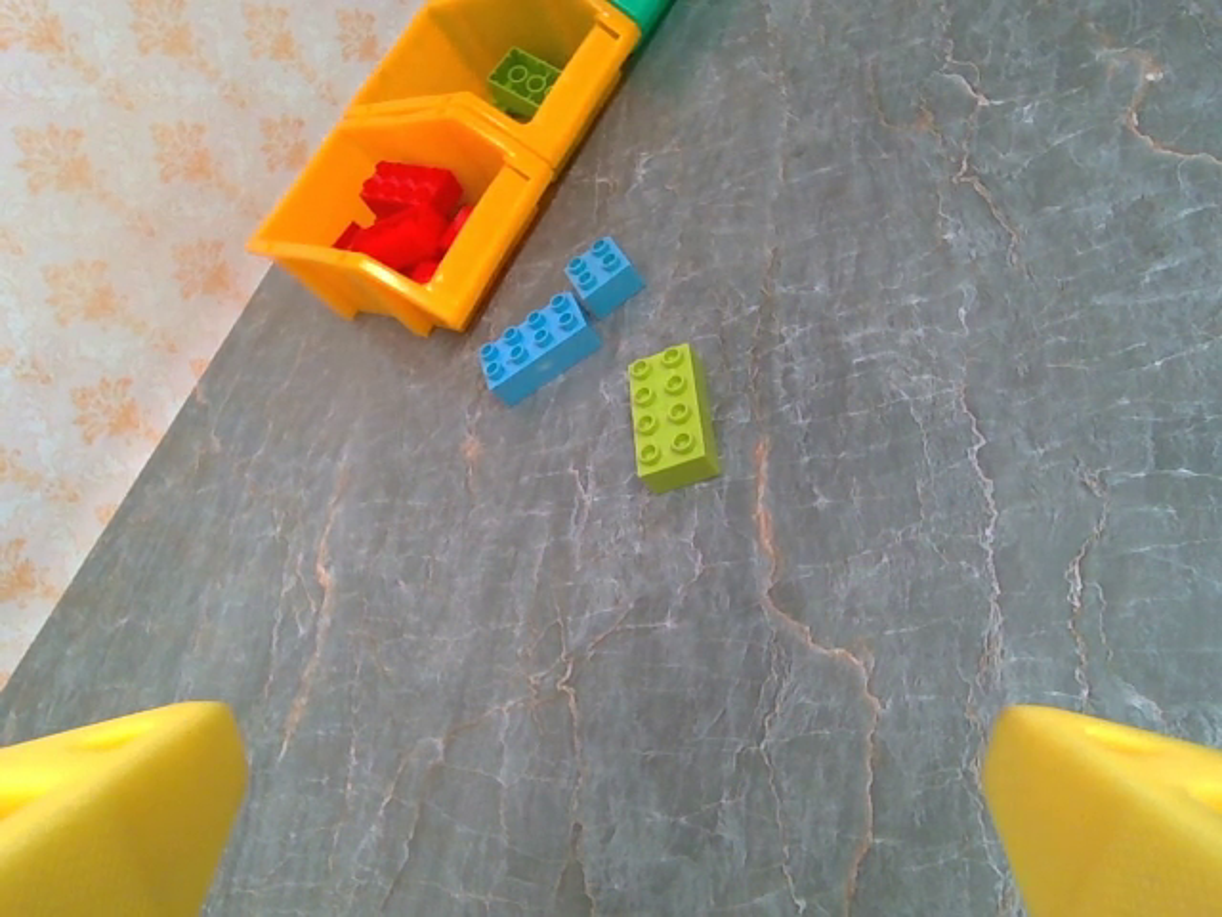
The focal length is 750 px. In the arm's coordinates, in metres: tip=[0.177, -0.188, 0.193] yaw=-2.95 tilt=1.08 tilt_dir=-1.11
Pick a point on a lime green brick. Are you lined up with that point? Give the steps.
Lime green brick: pixel (669, 392)
Spot straight below the gripper: (889, 854)
Error right in the picture ~ -0.057 m
Error up in the picture ~ 0.186 m
Picture right, in the arm's axes = (cos(yaw), sin(yaw)) = (cos(-2.95), sin(-2.95)) = (-0.982, -0.190)
Picture up, in the arm's axes = (-sin(yaw), cos(yaw)) = (0.190, -0.982)
Move = error right * picture right + error up * picture up = -0.057 * (-0.982, -0.190) + 0.186 * (0.190, -0.982) = (0.091, -0.172) m
Goal = tip + move = (0.177, -0.188) + (0.091, -0.172) = (0.268, -0.360) m
Distance to move = sqrt(0.091**2 + (-0.172)**2) = 0.195 m
Lined up (within 0.02 m)? 0.195 >= 0.02, so no
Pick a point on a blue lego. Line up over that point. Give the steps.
Blue lego: pixel (554, 339)
Spot straight below the gripper: (889, 854)
Error right in the picture ~ -0.120 m
Error up in the picture ~ 0.246 m
Picture right, in the arm's axes = (cos(yaw), sin(yaw)) = (cos(-2.95), sin(-2.95)) = (-0.982, -0.190)
Picture up, in the arm's axes = (-sin(yaw), cos(yaw)) = (0.190, -0.982)
Move = error right * picture right + error up * picture up = -0.120 * (-0.982, -0.190) + 0.246 * (0.190, -0.982) = (0.165, -0.219) m
Goal = tip + move = (0.177, -0.188) + (0.165, -0.219) = (0.342, -0.407) m
Distance to move = sqrt(0.165**2 + (-0.219)**2) = 0.274 m
Lined up before the move (within 0.02 m)? 0.274 >= 0.02, so no
